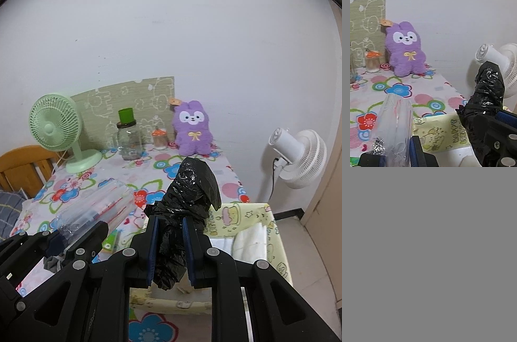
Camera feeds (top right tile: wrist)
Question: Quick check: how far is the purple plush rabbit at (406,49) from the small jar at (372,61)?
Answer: My estimate is 5.2 inches.

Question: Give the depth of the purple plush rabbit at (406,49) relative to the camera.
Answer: Estimated at 22.0 inches.

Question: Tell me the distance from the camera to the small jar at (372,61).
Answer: The camera is 22.1 inches from the small jar at (372,61).

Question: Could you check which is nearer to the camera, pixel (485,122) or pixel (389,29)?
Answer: Pixel (485,122) is closer to the camera.

